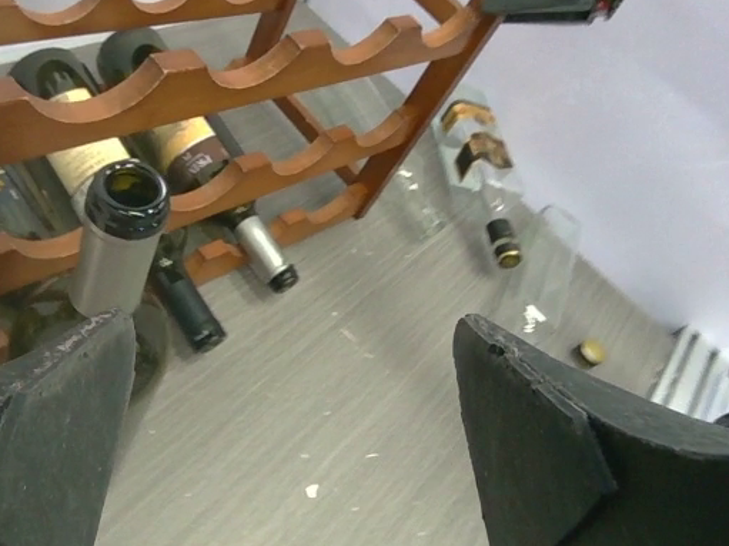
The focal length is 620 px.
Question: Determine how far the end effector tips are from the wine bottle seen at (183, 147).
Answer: 42.4 cm

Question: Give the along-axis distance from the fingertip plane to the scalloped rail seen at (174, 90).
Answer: 18.4 cm

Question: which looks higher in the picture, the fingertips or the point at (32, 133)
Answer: The point at (32, 133)

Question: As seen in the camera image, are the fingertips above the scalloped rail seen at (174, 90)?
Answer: No

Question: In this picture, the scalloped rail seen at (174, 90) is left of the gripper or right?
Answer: Left

